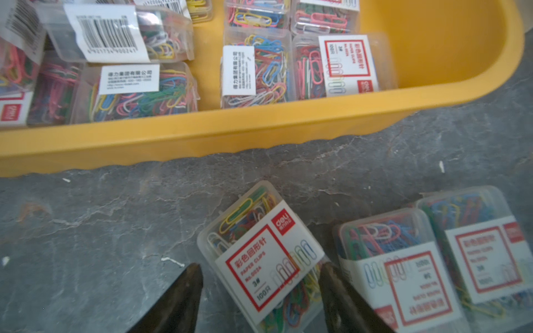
Wrist camera up/down from the gripper's centerline toward the storage box near (448, 70): up
the labelled case near (465, 207) forward offset from the jaw tips along the approach axis (millimeters): 28
the labelled case near (465, 207) in-plane gripper correction (millimeters; positive means left and down): [-122, -17]
left or right from the fingertips to the storage box near (448, 70): right
fingertip plane to the storage box near (448, 70) (millimeters): 54
